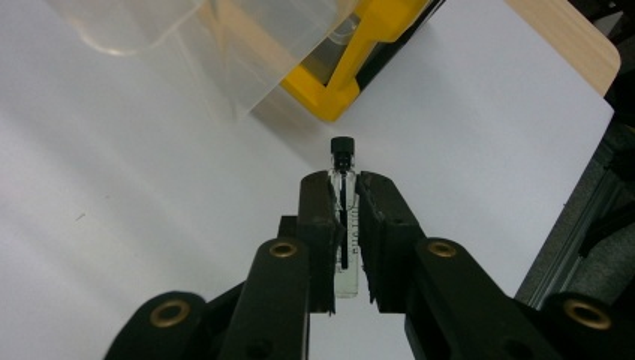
Less than 56 centimeters between the lens and the spot at pixel 541,159? (yes/no) -> yes
Compute the depth of the spot at pixel 216,243 in camera coordinates. -> around 22.0 centimeters
Does the gap between the lens and the spot at pixel 53,86 exceed 9 centimeters? (yes/no) -> yes
Depth of the spot at pixel 313,150 from the viewer? -> around 24.7 centimeters
